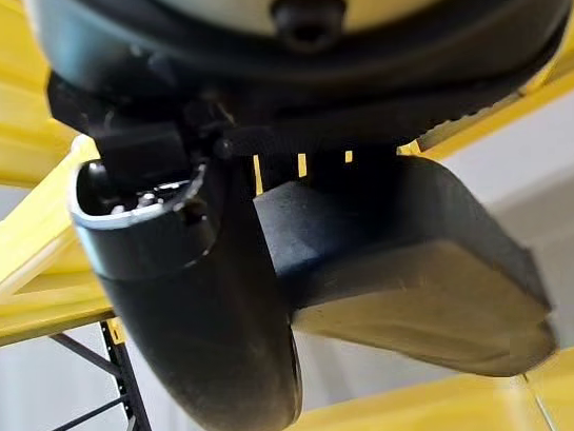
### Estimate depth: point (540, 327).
11.0 centimeters.

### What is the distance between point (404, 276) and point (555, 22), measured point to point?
5.6 centimeters.

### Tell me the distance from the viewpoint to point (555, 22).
5.1 centimeters.

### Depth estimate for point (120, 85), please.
5.2 centimeters.

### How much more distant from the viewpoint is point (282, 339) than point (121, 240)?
2.4 centimeters.

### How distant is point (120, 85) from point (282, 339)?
6.2 centimeters.

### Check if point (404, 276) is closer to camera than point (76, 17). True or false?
False.

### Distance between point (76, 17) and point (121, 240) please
3.2 centimeters.

